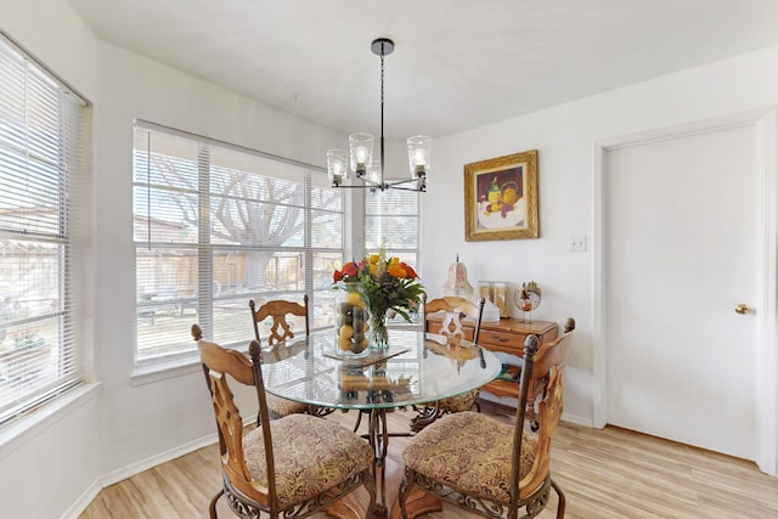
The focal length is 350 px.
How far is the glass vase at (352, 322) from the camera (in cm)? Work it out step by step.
Edges: (353, 282), (352, 354)
Real size ~ 36.3 cm
Size in the image = sqrt((353 - 352)**2 + (354 - 282)**2) = 72 px
Depth = focal length * real size / size in the image = 350 * 36.3 / 72 = 176.5 cm
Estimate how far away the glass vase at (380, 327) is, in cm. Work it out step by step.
Edges: (380, 311), (379, 349)
Real size ~ 21.0 cm
Size in the image = sqrt((380 - 379)**2 + (349 - 311)**2) = 38 px
Depth = focal length * real size / size in the image = 350 * 21.0 / 38 = 193.4 cm
